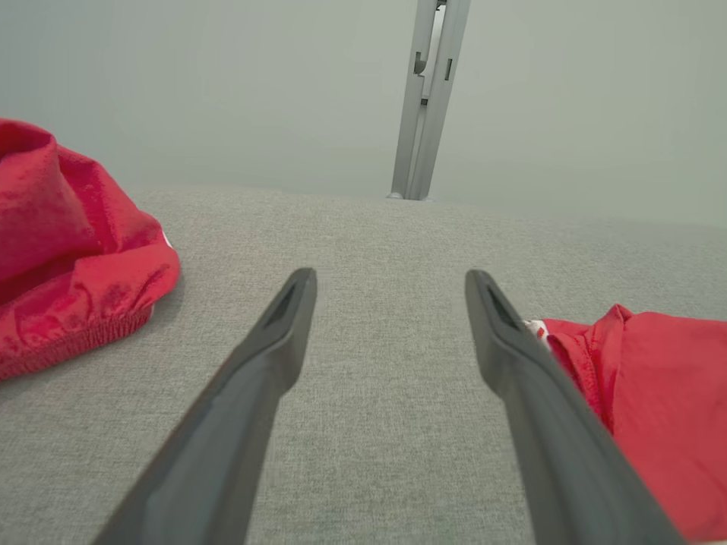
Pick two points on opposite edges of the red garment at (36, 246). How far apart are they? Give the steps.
Real size ≈ 12.8 cm
Opposite edges: (36, 127), (36, 370)
Size in the image = 370 - 127 = 243 px
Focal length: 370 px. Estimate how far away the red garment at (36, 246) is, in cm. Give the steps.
Depth = focal length · real size / size in the image = 370 · 12.8 / 243 = 19.5 cm
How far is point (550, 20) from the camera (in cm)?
62.1
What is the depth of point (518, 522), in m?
0.169
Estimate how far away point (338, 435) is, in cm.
19.1
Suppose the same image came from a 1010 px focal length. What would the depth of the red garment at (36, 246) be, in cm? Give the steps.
Depth = focal length · real size / size in the image = 1010 · 12.8 / 243 = 53.2 cm
